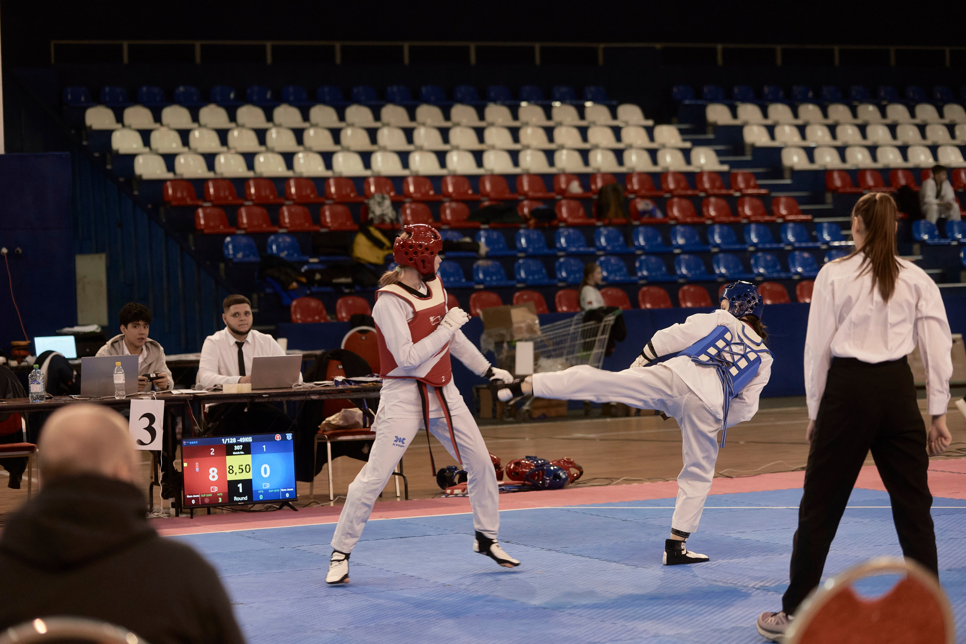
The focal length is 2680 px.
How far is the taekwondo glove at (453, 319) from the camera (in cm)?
1260.0
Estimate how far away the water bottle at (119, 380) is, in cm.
1535.0
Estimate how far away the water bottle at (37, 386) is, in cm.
1580.0
